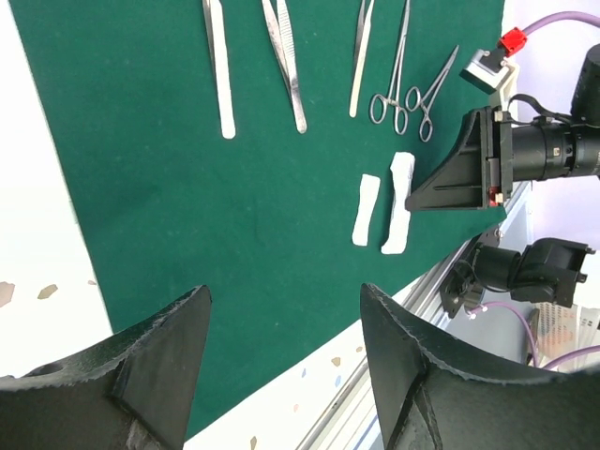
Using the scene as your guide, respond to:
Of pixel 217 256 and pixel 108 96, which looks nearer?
pixel 108 96

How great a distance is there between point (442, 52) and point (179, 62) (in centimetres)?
33.8

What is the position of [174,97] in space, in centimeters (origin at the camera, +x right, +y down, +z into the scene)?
(-8.1, -8.1, 22.4)

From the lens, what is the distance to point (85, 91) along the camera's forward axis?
0.19 metres

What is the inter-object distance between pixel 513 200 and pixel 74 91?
2.370 ft

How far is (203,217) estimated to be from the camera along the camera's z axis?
250 millimetres

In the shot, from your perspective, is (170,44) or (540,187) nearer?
(170,44)

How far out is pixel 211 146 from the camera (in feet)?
0.81

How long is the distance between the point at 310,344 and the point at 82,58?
284 mm

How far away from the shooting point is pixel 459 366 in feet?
0.23

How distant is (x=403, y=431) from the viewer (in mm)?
89

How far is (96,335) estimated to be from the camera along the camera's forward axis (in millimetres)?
215

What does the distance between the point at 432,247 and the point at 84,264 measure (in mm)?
411

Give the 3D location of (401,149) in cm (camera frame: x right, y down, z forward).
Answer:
(10.6, -8.7, 40.4)

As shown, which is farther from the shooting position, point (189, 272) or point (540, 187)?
point (540, 187)

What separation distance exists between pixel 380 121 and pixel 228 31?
18.0 centimetres

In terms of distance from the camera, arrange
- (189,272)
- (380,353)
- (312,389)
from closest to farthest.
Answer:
(380,353) < (189,272) < (312,389)

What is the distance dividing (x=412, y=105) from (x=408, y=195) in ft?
0.33

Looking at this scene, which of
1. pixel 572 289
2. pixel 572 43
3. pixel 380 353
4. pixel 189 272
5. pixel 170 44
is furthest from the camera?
pixel 572 43

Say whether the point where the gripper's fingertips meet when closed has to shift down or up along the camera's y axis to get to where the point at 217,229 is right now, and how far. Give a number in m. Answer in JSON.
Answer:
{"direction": "up", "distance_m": 0.024}

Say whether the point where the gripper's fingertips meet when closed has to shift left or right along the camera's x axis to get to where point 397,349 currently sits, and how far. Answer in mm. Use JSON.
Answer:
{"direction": "right", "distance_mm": 32}

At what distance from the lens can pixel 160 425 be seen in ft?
0.30

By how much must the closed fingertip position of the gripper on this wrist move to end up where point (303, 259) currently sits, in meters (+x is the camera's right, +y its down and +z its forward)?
(0.006, 0.003, 0.176)

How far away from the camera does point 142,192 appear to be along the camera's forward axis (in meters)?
0.22

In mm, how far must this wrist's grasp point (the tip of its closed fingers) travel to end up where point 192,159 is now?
131

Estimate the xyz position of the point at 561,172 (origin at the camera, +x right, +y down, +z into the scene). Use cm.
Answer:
(25.1, -5.5, 35.5)

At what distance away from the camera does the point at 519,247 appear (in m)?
0.77
